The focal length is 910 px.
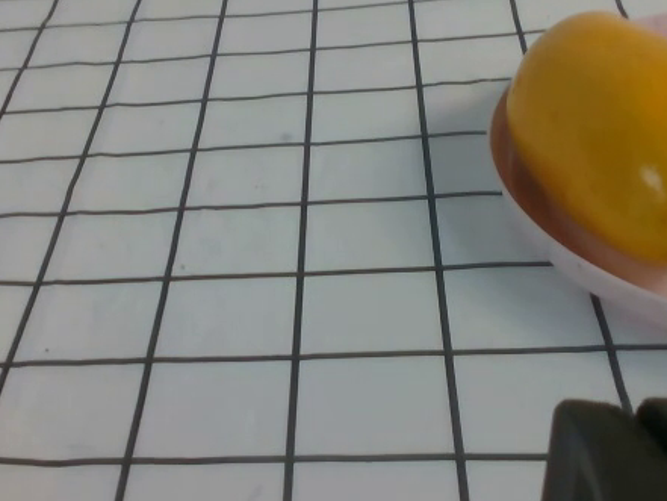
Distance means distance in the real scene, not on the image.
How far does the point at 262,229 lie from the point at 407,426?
0.357 ft

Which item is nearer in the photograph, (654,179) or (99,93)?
(654,179)

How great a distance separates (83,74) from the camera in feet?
1.479

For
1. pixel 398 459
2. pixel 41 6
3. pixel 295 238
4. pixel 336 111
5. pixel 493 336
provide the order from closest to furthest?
pixel 398 459
pixel 493 336
pixel 295 238
pixel 336 111
pixel 41 6

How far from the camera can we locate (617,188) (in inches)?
11.10

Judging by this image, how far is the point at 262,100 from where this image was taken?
16.40 inches

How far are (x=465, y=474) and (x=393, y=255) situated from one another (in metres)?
0.096

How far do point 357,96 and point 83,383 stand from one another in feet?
0.612

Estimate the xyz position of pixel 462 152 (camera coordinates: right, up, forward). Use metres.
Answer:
(0.051, 0.039, 0.371)

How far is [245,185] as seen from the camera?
0.368 m

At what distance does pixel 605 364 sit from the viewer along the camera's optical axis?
0.281 metres

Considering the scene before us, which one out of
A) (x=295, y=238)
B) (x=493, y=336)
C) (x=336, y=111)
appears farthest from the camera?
(x=336, y=111)

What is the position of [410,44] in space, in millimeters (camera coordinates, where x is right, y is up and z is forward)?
(36, 98, 441)

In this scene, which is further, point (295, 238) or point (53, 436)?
point (295, 238)

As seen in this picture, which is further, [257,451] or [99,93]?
[99,93]

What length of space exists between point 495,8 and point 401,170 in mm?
137

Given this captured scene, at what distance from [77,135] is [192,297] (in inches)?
5.15

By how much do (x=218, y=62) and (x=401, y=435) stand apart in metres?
0.244

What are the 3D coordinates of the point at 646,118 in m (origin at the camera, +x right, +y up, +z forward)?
(0.092, 0.039, 0.279)

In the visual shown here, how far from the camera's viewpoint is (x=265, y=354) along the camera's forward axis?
0.973 ft

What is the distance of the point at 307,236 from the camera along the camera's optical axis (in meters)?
0.340

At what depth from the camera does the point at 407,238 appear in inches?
13.15

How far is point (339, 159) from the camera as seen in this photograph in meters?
0.376
